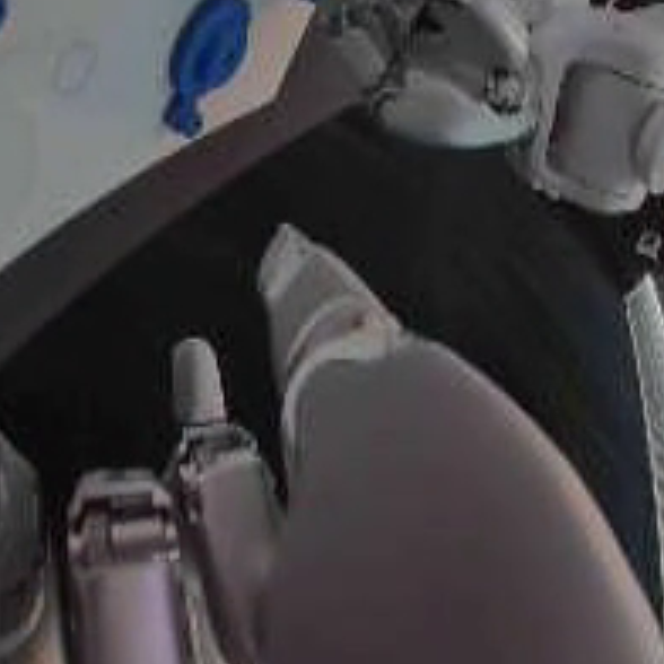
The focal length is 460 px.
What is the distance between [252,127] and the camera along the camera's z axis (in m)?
0.447

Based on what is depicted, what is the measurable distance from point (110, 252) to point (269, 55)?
183mm

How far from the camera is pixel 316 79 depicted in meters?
0.515

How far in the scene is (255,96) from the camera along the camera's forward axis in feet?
1.296

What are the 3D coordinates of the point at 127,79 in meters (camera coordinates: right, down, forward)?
(-0.109, -0.113, 0.223)

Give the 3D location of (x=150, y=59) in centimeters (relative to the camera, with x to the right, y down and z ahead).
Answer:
(-9.9, -12.4, 23.0)

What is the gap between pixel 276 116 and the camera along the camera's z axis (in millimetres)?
493

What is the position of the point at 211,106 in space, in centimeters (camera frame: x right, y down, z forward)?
(-9.0, -14.0, 33.2)

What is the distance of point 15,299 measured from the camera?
0.824 ft

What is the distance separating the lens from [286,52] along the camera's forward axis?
0.387 metres

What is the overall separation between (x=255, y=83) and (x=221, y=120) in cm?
4.1

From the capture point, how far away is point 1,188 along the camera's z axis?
7.04 inches

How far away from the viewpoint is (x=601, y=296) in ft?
7.158

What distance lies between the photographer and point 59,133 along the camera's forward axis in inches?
7.82
